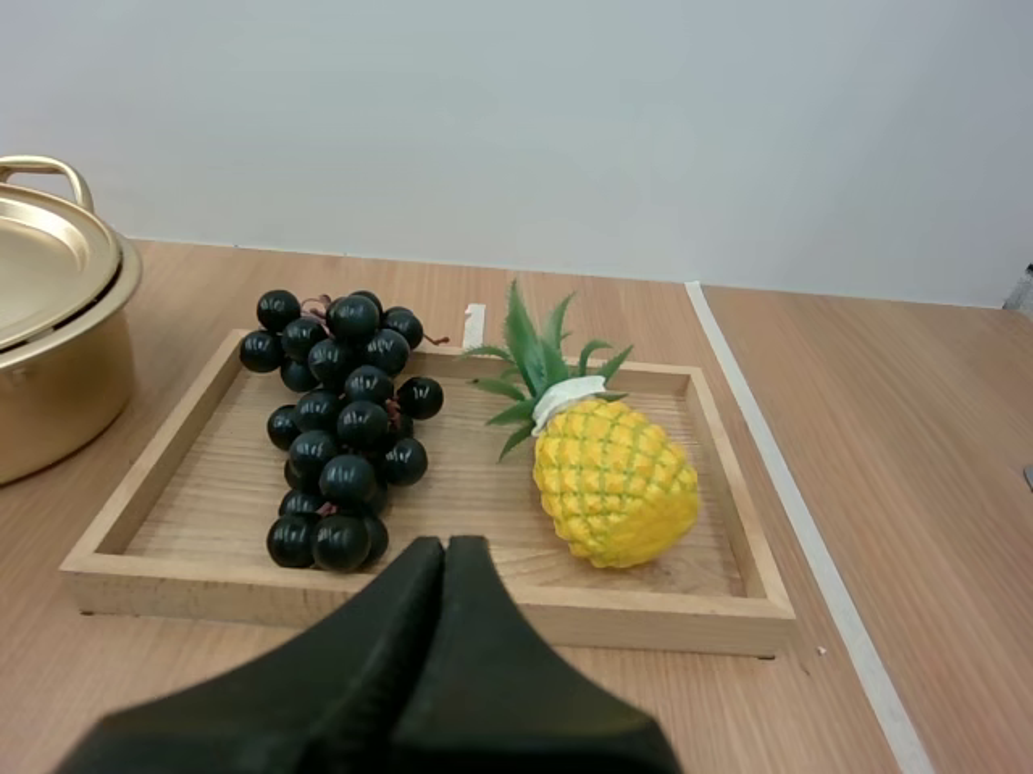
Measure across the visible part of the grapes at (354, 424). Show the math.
True span ≈ 7.4 cm
Opposite edges: (268, 437), (436, 413)
Span in pixels = sqrt((436 - 268)^2 + (437 - 413)^2) = 170 px
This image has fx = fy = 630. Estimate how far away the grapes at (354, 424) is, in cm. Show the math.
Depth = focal length * true span / span in pixels = 630 * 7.4 / 170 = 27.4 cm
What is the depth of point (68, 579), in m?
0.22
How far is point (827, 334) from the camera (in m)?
0.44
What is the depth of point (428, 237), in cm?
46.5
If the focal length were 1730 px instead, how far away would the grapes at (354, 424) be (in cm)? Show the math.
Depth = focal length * true span / span in pixels = 1730 * 7.4 / 170 = 75.3 cm
